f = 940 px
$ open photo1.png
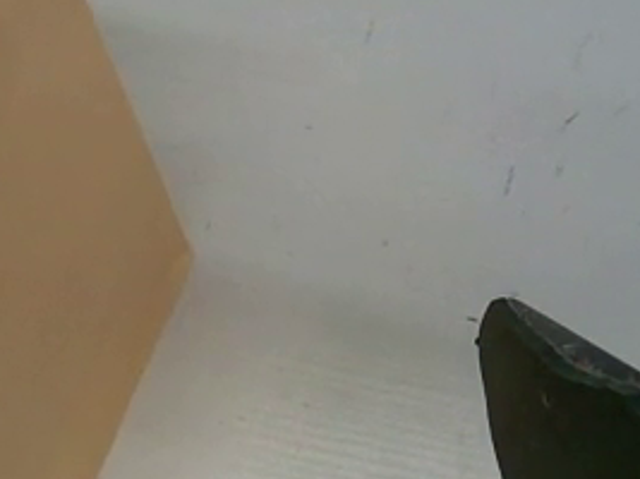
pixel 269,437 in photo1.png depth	16.0 in
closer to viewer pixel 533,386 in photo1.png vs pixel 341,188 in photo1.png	pixel 533,386 in photo1.png
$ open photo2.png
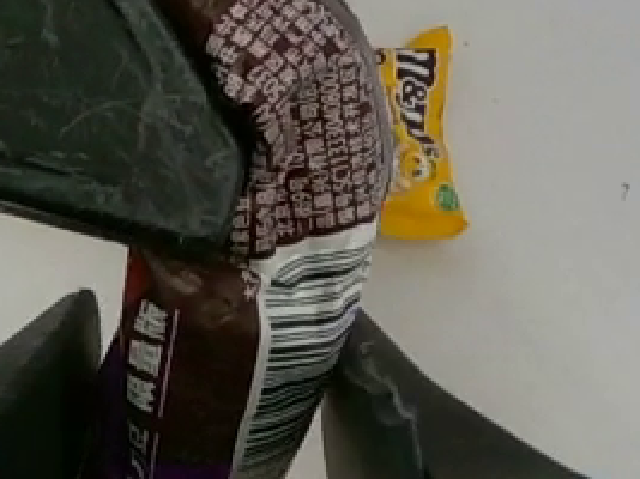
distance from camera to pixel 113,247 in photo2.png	19.6 in
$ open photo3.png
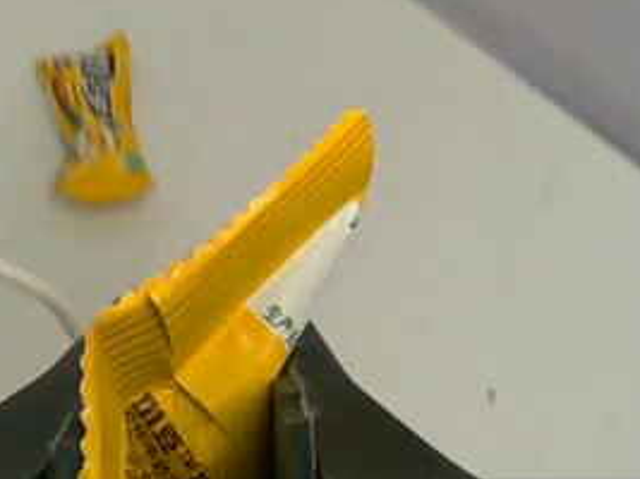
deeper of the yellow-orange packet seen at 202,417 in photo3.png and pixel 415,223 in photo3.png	pixel 415,223 in photo3.png
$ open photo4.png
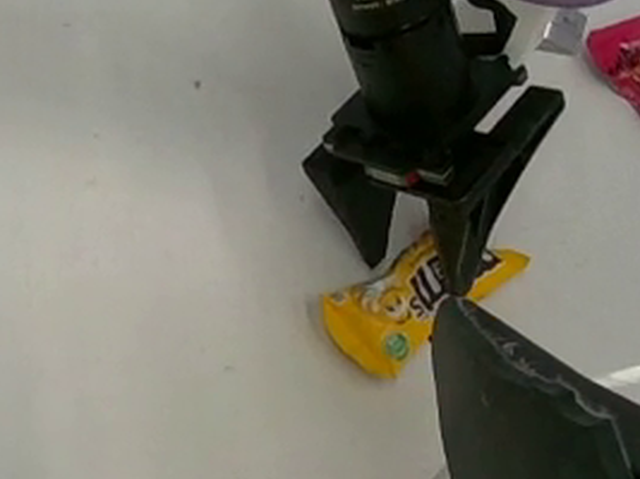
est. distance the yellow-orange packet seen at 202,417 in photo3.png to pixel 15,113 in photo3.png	21.1 in
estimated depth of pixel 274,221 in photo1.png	17.4 in
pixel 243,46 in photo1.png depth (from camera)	18.7 in
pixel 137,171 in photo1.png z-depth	13.0 in
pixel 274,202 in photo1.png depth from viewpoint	17.5 in
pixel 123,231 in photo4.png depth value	21.8 in
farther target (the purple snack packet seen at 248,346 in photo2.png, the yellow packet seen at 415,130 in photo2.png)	the yellow packet
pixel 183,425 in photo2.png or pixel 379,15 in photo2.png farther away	pixel 379,15 in photo2.png
